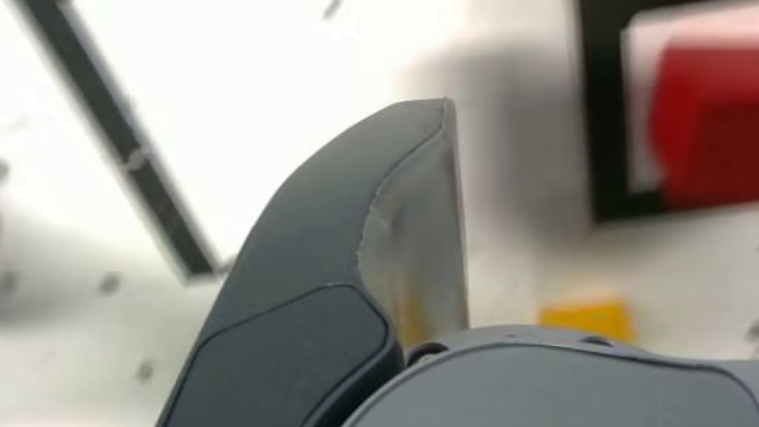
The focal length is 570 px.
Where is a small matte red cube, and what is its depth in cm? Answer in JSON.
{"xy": [739, 119], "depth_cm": 16.4}
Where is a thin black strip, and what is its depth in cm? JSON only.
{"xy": [64, 39], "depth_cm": 20.2}
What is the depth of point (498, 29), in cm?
19.4
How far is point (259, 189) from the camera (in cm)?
23.5
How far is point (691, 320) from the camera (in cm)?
26.6
